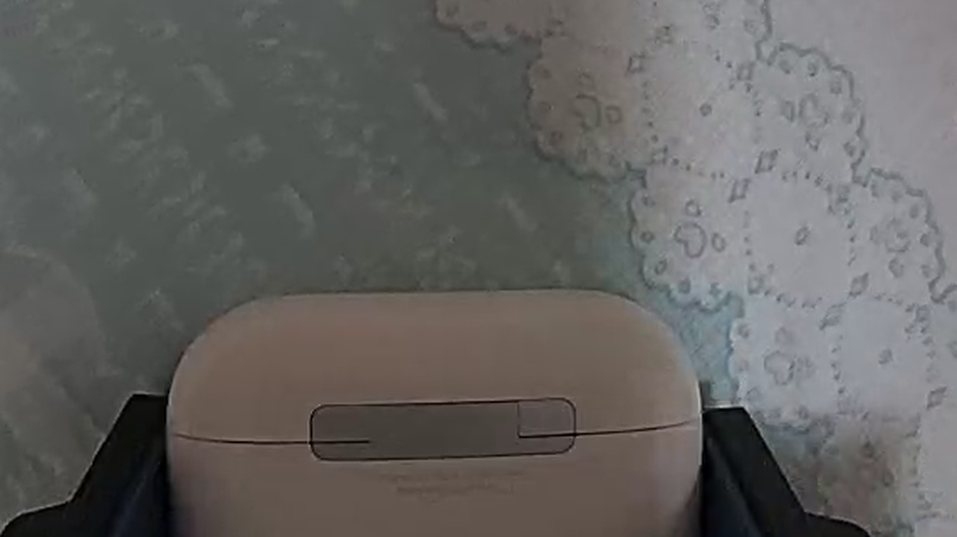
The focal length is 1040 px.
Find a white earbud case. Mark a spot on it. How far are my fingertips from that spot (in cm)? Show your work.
Where the fingertips would meet: pixel (436, 441), depth ≈ 13.1 cm
White earbud case: pixel (408, 487), depth ≈ 8.2 cm
Ahead = object depth - fingertip depth = 8.2 - 13.1 = -4.9 cm
Right of the fingertips ≈ -0.2 cm
Down from the fingertips ≈ -0.9 cm
Distance = √(ahead² + right² + down²) = √((-4.9)² + (-0.2)² + (-0.9)²) = 5.0 cm
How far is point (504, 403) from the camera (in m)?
0.08
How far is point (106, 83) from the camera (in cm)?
9.6
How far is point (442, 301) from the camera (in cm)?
9.1
